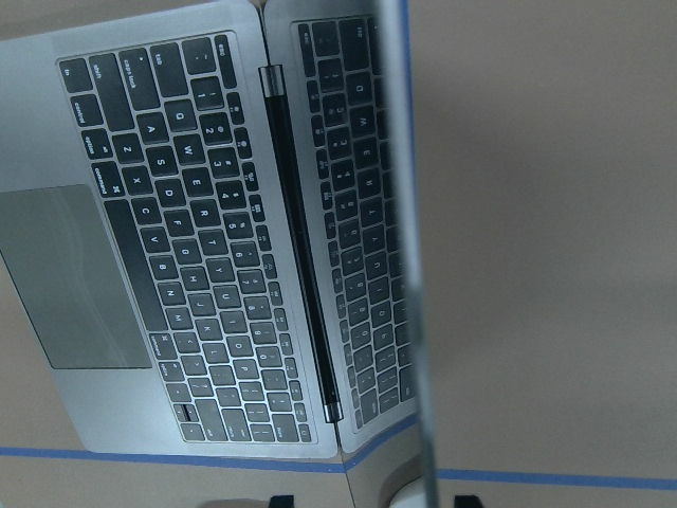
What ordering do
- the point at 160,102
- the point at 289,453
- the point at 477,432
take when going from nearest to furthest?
1. the point at 160,102
2. the point at 477,432
3. the point at 289,453

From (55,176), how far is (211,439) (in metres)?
0.22

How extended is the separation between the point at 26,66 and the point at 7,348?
218 millimetres

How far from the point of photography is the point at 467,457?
0.36 meters

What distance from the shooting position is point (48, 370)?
1.248ft

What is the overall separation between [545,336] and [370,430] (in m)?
0.14

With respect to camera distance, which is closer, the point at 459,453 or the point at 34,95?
the point at 34,95

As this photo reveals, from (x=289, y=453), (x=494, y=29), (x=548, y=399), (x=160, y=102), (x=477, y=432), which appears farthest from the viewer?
(x=289, y=453)

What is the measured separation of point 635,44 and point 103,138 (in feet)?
0.95

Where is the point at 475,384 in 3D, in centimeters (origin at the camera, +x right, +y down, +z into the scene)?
(9.2, 8.6, 33.0)

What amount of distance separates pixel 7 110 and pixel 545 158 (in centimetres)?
31.5

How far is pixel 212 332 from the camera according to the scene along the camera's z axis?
0.34 metres

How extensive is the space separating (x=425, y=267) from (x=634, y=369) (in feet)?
0.48

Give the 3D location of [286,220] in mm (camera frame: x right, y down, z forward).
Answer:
(-31, -21, 295)

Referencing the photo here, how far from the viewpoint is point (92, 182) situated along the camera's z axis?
305 mm

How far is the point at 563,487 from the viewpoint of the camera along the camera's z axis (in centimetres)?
35.2

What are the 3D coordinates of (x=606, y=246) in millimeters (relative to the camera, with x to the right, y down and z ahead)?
(151, -6, 277)

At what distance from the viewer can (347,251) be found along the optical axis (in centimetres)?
30.1

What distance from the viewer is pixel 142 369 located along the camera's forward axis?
1.187 ft

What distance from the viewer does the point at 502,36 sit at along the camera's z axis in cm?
24.3

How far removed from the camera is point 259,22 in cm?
25.6

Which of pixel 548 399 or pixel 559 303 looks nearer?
pixel 559 303
